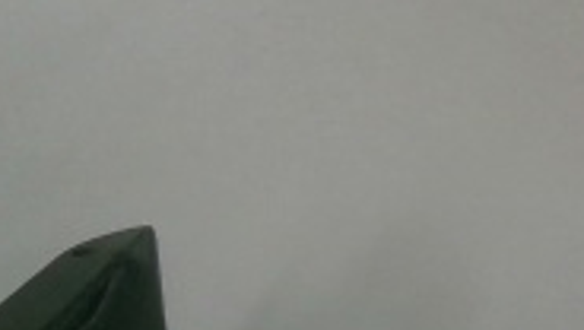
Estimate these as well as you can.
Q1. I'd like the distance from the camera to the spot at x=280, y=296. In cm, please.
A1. The z-distance from the camera to the spot at x=280, y=296 is 14.7cm.

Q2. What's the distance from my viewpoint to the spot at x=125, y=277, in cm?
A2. Measured from the camera, the spot at x=125, y=277 is 8.5cm away.

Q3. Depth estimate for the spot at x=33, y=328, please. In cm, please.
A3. From the lens, the spot at x=33, y=328 is about 7.2cm away.

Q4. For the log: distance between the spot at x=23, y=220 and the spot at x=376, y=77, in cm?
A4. The spot at x=23, y=220 and the spot at x=376, y=77 are 9.3cm apart.

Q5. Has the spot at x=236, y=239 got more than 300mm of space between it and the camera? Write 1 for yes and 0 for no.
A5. 0

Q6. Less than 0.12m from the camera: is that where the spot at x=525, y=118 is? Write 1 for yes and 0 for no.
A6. 0

